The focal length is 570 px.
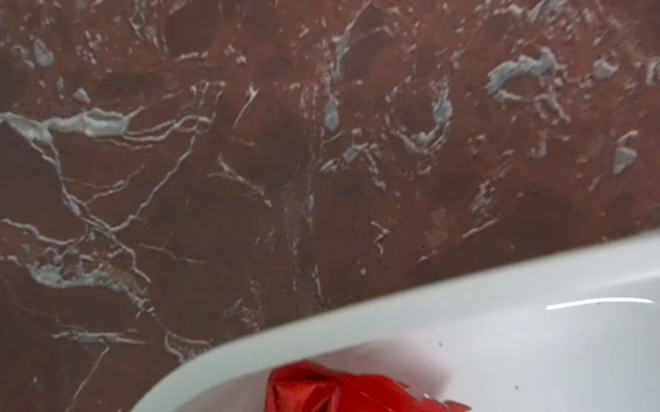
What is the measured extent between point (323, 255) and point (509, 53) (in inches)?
2.69

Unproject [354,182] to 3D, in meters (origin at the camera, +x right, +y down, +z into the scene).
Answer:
(0.006, -0.005, 0.161)

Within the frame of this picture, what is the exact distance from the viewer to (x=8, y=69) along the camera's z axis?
185 millimetres

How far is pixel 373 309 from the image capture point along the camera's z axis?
0.307 feet

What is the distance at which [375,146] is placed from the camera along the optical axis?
6.29 inches

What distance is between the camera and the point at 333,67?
16.2cm

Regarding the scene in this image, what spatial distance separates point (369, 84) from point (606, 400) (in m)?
0.096

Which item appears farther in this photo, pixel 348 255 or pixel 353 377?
pixel 348 255

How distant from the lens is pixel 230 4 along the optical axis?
0.168 metres

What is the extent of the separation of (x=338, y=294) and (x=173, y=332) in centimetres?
5.4

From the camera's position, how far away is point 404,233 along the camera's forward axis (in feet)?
0.518

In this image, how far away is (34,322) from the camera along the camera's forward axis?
0.184 metres

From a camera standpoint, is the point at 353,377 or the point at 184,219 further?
the point at 184,219

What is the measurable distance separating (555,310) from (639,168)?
0.038 meters

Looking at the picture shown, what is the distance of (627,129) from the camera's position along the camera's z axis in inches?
5.78

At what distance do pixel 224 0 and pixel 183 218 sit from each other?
0.060 metres

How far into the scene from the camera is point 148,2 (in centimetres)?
17.4

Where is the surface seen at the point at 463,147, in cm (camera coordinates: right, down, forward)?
(3.4, -1.3, 15.5)

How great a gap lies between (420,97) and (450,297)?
7.7 cm

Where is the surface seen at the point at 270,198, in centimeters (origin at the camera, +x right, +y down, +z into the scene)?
(-1.8, -0.1, 16.6)
